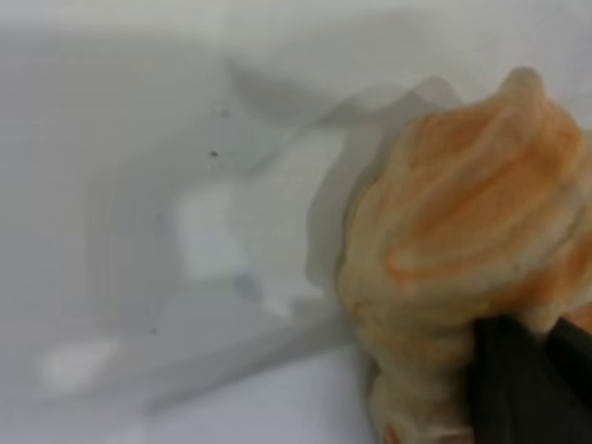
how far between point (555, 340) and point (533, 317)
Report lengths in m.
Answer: 0.007 m
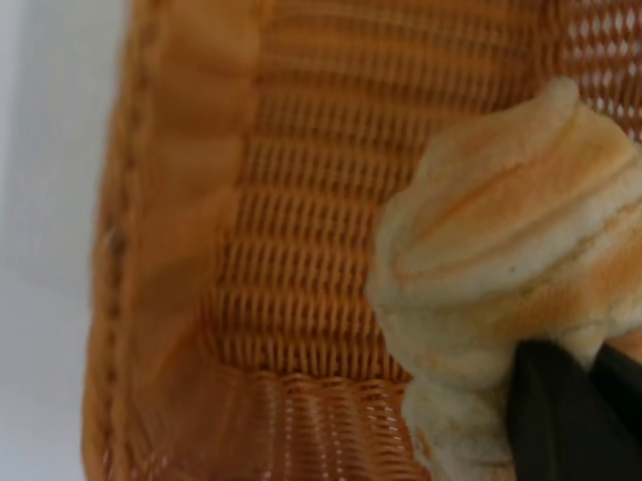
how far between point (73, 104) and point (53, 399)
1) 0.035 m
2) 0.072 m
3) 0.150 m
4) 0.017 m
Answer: 3) 0.150 m
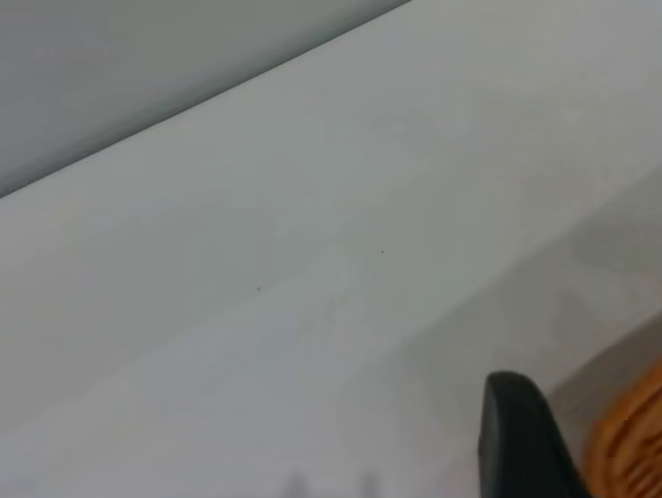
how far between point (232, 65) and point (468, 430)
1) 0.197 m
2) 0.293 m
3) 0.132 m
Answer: 2) 0.293 m
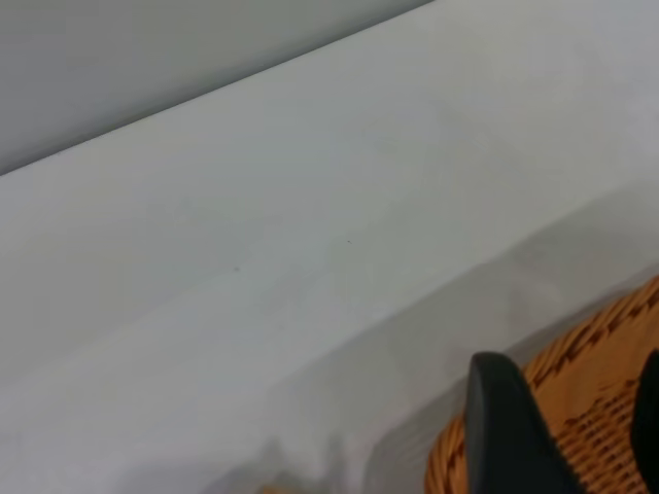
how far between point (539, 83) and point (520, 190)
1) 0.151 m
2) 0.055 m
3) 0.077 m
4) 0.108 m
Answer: 4) 0.108 m
